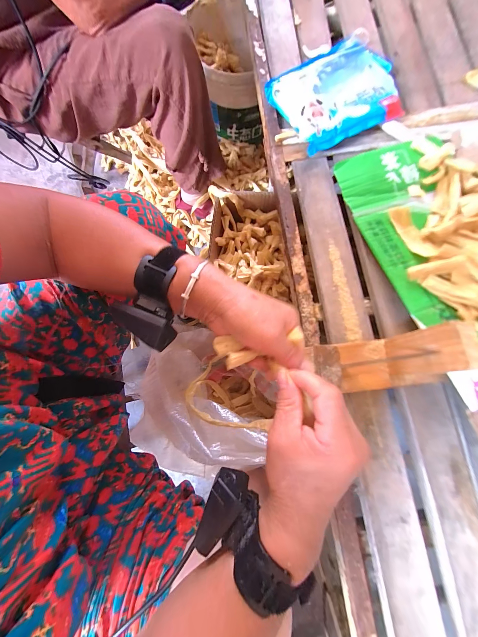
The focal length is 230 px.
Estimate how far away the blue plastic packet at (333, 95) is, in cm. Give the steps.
Opposite edges: (286, 121), (391, 63)
True size ≈ 20.1 cm
Apparent size = √((391 − 286)² + (121 − 63)²) = 120 px
Depth = focal length × true size ÷ apparent size = 230 × 20.1 ÷ 120 = 38.5 cm
